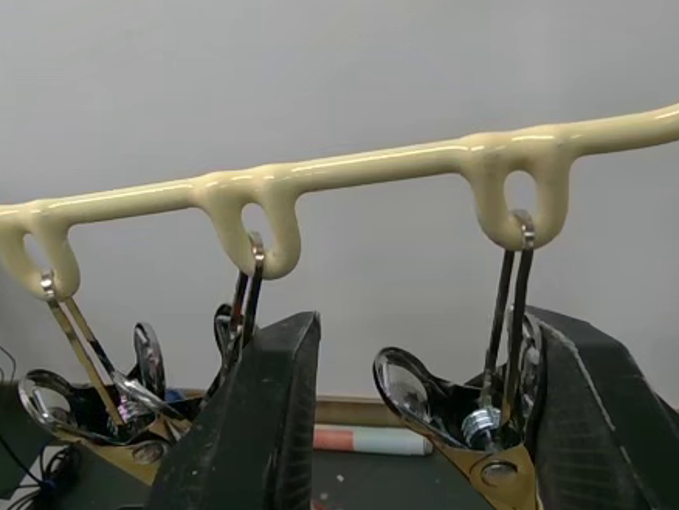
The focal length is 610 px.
Which is nearest the camera out of the spot at pixel <571, 140> and the spot at pixel <670, 413>?
The spot at pixel <670, 413>

distance the spot at pixel <656, 405> and the spot at pixel <344, 0>
(in millimetres)
About 688 millimeters

Is it more than 150 millimeters from the camera to the spot at pixel <253, 343>? Answer yes or no.
No

I want to know how far the spot at pixel <656, 405> is from the camera. (in millimetres)
About 68 millimeters

Seen from the camera, which is farther off, the spot at pixel <344, 0> or the spot at pixel <20, 258>?
The spot at pixel <344, 0>

Find the depth of the spot at pixel <641, 411>. (in millimetres)
About 68 millimeters

How distant is the spot at pixel <20, 258> from the spot at pixel <571, 140>? (in millimetres)
About 114 millimeters

